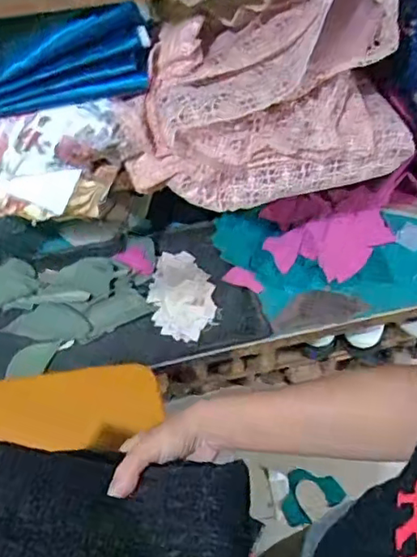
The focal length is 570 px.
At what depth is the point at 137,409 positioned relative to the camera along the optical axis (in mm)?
658

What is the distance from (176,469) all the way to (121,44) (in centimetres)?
41.2

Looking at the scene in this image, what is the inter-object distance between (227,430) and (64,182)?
34.9cm

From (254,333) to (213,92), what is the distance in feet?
1.248

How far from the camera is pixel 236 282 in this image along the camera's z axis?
35.20 inches

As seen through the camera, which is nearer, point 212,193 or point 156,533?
point 156,533

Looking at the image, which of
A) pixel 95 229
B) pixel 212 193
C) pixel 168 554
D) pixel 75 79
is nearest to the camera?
pixel 168 554

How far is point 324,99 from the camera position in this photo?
631 millimetres

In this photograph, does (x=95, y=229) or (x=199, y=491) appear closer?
(x=199, y=491)

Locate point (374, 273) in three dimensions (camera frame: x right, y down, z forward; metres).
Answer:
(0.270, -0.008, 0.917)

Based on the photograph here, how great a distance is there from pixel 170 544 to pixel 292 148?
408 mm

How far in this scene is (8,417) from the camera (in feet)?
2.187

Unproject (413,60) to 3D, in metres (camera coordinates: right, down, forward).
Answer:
(0.241, -0.257, 0.655)

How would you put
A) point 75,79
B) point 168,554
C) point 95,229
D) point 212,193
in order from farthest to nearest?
point 95,229
point 212,193
point 75,79
point 168,554

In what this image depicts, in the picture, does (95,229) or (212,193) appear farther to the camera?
(95,229)

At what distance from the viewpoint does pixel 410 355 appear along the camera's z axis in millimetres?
1396

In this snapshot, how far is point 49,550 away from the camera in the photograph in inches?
16.60

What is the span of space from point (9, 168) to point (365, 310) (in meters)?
0.558

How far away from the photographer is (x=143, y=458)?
1.578ft

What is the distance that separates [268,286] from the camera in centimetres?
90.4

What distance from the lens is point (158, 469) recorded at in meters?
0.477

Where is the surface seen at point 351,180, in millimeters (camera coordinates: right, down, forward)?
(174, -120, 686)

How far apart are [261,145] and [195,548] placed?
0.400 meters
